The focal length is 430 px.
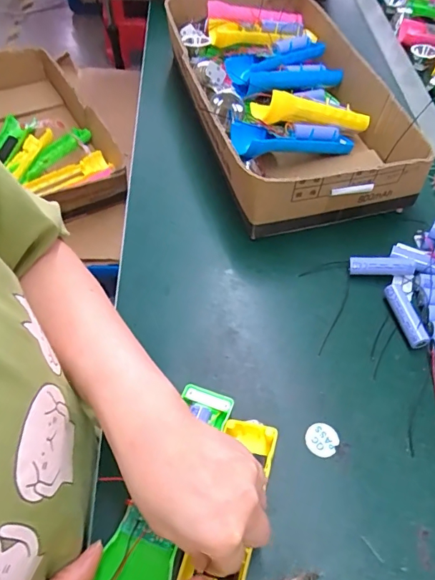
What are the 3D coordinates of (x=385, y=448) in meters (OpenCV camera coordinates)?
(0.139, 0.130, 0.342)

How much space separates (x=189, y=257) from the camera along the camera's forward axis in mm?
474

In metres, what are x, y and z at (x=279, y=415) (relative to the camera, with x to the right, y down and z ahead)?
(0.053, 0.106, 0.358)

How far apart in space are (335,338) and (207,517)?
228 millimetres

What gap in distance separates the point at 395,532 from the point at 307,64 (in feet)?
1.890

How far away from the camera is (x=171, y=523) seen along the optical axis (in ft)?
0.751

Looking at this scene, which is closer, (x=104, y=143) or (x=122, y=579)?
(x=122, y=579)

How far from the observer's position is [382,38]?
0.805 meters

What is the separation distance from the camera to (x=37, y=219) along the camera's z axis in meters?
0.300

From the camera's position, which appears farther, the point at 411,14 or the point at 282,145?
the point at 411,14

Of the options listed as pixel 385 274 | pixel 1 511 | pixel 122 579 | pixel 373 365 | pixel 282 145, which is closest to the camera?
pixel 1 511

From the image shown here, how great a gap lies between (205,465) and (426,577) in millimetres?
191

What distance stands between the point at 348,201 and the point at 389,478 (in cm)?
28.0

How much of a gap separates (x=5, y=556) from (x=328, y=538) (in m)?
0.215

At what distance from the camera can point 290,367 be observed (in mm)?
388

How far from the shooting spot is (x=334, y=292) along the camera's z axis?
17.31 inches

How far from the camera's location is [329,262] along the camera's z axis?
45.9 cm

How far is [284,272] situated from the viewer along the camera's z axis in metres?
0.455

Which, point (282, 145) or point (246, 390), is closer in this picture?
point (246, 390)

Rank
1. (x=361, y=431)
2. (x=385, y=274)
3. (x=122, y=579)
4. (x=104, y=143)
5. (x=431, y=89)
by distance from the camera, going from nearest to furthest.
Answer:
(x=122, y=579)
(x=361, y=431)
(x=385, y=274)
(x=431, y=89)
(x=104, y=143)

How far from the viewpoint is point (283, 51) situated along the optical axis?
603 millimetres

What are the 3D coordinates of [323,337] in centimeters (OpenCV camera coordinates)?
(10.2, 4.6, 40.8)

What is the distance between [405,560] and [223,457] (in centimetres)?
16.8
